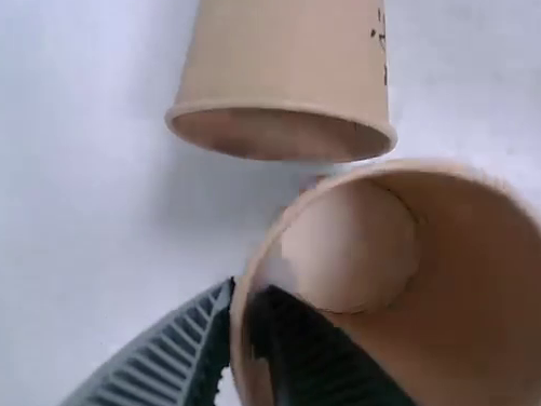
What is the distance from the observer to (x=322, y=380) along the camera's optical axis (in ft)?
0.324

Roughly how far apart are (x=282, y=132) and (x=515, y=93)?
0.279 ft

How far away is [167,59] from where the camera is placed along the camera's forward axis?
194 millimetres

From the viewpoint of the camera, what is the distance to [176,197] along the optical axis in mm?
202

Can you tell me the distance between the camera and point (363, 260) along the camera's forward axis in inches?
7.32

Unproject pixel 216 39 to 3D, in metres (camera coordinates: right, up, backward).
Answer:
(-0.015, 0.046, -0.137)

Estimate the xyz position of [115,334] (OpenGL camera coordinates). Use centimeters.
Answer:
(-6.8, -5.8, -21.5)

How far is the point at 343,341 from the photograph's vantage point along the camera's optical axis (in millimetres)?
111

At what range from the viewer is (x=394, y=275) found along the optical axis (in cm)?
18.6

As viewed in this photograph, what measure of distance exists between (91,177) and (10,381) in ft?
0.342

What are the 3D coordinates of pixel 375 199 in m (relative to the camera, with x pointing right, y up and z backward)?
(0.038, 0.001, -0.181)

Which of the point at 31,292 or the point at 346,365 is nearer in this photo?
the point at 346,365

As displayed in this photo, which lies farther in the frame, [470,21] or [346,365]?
[470,21]

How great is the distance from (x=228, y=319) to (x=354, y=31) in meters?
0.083

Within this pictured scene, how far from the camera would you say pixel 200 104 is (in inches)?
5.24

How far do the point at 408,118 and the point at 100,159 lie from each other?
0.125 meters

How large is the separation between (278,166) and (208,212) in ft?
0.112

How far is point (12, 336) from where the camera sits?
0.220 m

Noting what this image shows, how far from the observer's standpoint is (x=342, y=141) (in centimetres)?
17.8

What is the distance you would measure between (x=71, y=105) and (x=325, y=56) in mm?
122
